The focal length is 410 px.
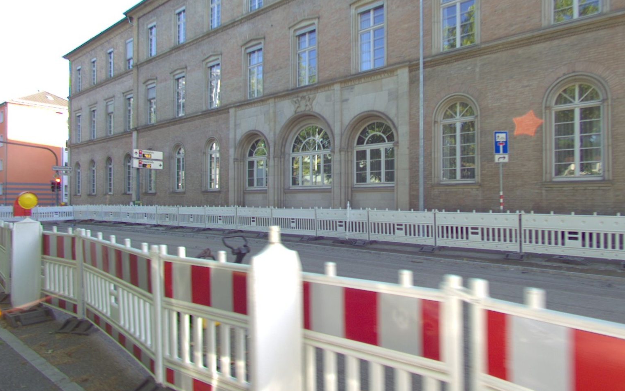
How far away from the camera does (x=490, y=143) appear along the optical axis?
41.0 ft

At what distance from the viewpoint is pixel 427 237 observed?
11.6m

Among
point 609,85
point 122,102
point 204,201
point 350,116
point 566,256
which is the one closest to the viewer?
point 566,256

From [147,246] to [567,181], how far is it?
1283 centimetres

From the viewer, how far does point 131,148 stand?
2789cm

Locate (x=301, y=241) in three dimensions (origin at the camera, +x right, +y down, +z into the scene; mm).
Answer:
(-364, 1522, 13792)

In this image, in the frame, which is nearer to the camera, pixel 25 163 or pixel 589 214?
pixel 589 214

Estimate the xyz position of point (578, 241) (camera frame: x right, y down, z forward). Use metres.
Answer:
(5.95, 0.99, 9.30)

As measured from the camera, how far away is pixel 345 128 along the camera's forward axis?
15846mm

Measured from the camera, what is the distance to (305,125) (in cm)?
1777

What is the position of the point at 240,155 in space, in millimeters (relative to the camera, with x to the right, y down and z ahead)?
(-3572, -1924, 20241)

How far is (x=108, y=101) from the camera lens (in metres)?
30.2

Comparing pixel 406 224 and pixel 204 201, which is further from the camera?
pixel 204 201

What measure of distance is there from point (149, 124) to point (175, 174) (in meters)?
4.63

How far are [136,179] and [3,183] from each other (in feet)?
102

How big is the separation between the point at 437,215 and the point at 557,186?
3357 mm

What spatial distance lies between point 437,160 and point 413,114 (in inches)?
69.7

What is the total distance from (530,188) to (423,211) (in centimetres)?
317

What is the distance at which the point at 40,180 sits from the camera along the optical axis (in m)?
48.0

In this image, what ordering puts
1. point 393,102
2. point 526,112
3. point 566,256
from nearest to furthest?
point 566,256
point 526,112
point 393,102

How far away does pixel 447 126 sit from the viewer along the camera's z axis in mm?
14024

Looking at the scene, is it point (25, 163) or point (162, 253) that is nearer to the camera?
point (162, 253)

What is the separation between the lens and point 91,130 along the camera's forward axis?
32650 millimetres
